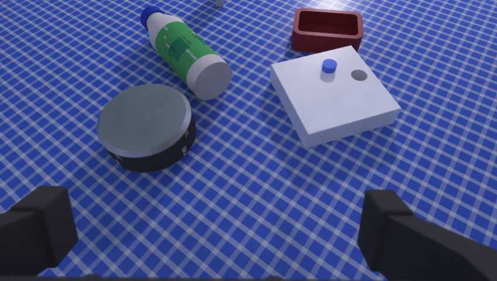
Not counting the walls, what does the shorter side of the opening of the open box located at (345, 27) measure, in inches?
1.6 inches

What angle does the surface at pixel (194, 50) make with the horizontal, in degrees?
4°

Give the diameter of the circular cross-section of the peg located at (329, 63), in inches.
0.6 inches

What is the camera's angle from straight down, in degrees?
34°

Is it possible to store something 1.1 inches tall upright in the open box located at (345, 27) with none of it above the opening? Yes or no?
no

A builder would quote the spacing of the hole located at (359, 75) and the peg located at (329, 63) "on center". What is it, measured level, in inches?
1.2 inches

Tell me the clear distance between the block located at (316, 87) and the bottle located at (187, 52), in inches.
1.7 inches

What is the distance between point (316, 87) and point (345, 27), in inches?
5.2 inches

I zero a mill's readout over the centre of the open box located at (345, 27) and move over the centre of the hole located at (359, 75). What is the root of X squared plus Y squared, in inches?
3.5 inches

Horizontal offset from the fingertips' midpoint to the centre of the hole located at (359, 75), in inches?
8.8 inches

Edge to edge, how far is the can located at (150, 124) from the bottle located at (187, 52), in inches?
0.5 inches

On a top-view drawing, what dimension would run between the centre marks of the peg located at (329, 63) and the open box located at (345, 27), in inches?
3.1 inches

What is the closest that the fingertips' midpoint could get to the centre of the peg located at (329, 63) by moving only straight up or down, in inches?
8.6 inches

